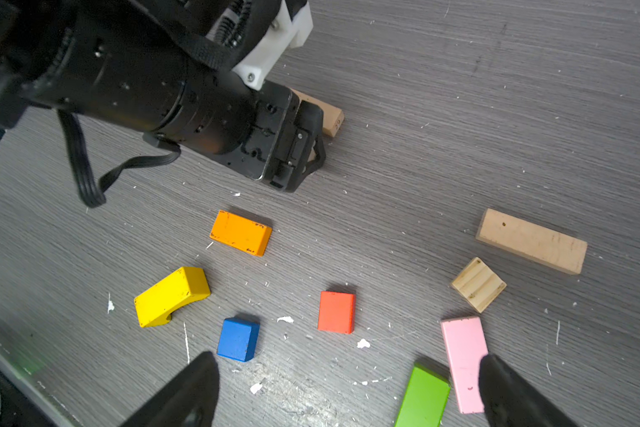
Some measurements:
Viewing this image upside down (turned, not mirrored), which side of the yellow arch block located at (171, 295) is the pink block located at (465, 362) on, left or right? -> Left.
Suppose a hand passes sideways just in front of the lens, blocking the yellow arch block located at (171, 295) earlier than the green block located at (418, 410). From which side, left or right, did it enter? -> Left.
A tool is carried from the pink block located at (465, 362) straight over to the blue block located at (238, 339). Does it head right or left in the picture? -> Left.
